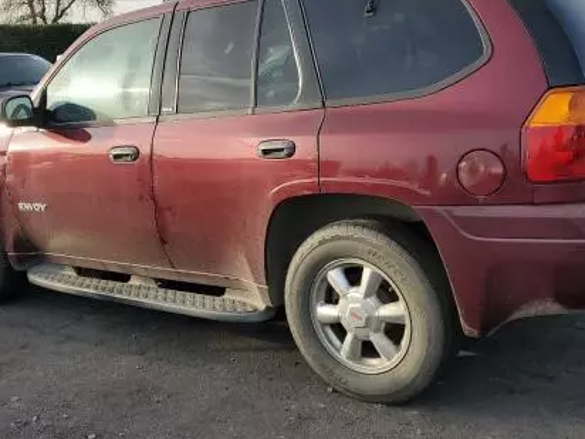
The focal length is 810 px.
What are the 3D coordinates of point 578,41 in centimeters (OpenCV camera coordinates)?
(112, -70, 315)

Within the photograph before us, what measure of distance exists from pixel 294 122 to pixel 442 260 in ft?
2.93

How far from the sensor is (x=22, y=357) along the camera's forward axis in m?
4.45

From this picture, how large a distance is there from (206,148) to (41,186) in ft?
4.44

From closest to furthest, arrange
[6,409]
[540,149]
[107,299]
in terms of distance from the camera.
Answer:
[540,149] → [6,409] → [107,299]

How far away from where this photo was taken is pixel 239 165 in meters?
3.74

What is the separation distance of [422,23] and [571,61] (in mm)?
626

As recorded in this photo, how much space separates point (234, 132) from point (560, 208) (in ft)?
5.00

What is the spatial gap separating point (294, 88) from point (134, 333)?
1886mm

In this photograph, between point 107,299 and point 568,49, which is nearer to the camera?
point 568,49

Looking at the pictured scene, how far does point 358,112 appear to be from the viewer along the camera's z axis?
11.2ft

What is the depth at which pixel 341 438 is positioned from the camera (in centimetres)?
332

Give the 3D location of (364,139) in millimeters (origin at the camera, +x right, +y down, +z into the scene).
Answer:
(296, -328, 3334)

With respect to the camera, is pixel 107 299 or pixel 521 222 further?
pixel 107 299

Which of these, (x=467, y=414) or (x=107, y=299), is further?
(x=107, y=299)

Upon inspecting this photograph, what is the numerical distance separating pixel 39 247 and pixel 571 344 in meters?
3.09

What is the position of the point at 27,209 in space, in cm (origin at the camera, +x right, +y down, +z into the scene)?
(-158, -6, 487)

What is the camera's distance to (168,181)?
4046 mm

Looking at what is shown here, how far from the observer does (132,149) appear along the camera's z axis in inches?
165

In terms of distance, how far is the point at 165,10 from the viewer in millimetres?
4299

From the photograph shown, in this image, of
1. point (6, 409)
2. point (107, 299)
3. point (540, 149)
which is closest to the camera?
point (540, 149)

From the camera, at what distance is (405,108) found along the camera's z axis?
129 inches

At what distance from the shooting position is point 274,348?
4.34 metres
